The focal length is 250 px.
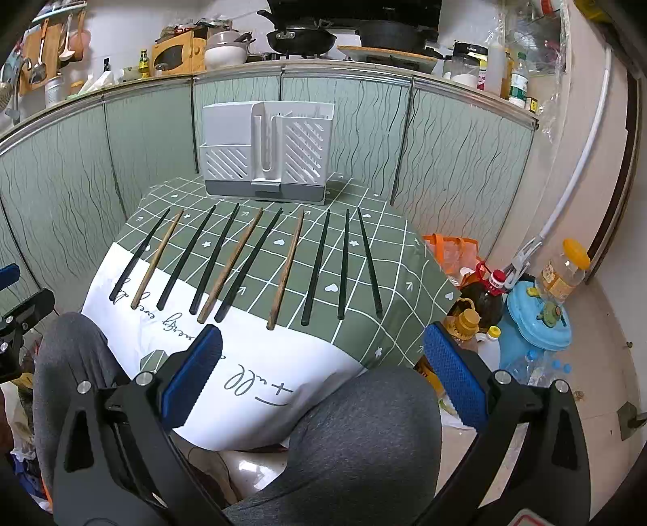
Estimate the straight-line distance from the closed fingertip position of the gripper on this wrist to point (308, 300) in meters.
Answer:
0.15

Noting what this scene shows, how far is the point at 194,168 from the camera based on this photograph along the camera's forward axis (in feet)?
3.41

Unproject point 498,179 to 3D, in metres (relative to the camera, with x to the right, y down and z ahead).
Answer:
(0.600, -0.266, 0.652)

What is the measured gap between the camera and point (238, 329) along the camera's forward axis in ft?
0.78

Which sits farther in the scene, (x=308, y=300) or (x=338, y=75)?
(x=338, y=75)

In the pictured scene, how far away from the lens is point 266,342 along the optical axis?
230 mm

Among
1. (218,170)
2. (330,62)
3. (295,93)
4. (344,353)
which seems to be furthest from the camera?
(295,93)

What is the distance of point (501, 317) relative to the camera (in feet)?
1.81

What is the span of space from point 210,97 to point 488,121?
41.33 inches

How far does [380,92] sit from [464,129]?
0.952ft

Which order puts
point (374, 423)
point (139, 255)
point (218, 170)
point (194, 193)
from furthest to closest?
point (194, 193) > point (218, 170) > point (139, 255) > point (374, 423)

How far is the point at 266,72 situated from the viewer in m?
0.70

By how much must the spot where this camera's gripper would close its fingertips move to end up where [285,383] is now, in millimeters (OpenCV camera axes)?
(-33, 76, 74)

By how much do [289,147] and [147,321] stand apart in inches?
13.23

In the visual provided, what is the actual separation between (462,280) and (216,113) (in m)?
0.72

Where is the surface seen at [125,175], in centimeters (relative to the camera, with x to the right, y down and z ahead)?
(-72.5, -30.9, 67.1)

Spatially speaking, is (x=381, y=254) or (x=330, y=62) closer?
(x=381, y=254)

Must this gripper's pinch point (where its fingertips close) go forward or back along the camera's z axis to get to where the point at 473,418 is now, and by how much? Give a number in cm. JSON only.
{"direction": "back", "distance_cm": 7.1}

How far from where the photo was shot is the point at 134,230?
1.160ft

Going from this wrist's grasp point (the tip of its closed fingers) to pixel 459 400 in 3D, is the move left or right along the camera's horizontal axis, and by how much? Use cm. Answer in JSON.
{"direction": "right", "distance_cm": 5.0}

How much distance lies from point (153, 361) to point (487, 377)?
0.886 feet

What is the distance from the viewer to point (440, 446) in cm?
16.9

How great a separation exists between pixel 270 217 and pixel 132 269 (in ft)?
0.79

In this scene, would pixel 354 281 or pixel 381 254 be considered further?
pixel 381 254

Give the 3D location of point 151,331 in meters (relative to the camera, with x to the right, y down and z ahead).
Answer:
(-0.183, 0.079, 0.215)

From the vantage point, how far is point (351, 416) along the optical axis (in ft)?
0.63

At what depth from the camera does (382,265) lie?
0.33 m
